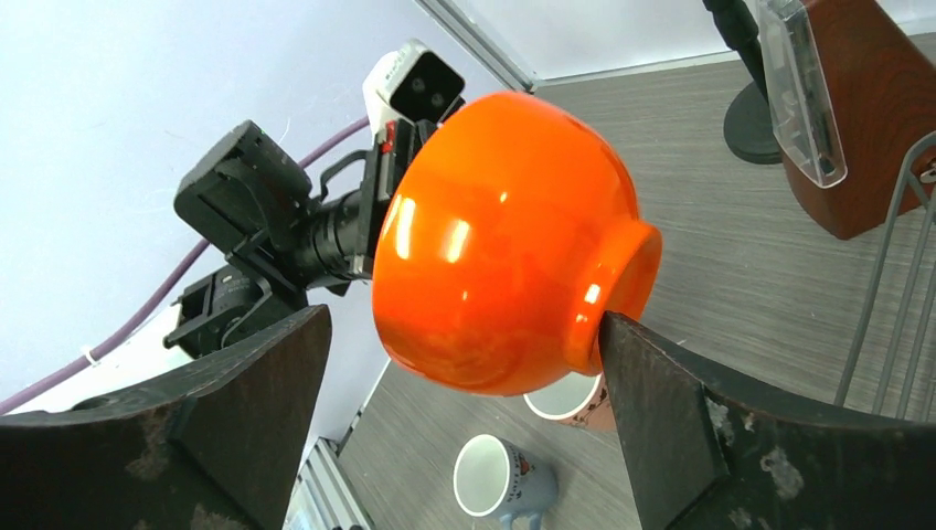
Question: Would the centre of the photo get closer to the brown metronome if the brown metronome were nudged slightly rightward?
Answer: no

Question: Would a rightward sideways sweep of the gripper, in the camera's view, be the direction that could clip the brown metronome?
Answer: yes

